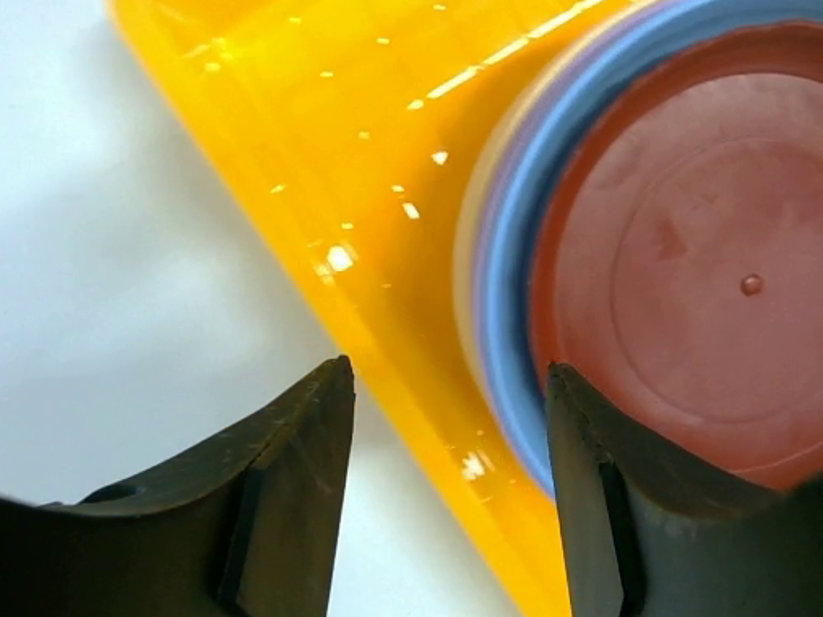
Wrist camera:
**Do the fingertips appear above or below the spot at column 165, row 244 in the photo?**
below

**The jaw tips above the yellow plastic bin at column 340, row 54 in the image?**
no

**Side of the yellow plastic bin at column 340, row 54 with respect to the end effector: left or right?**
left

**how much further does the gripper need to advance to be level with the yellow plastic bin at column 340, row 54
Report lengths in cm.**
15.1 cm

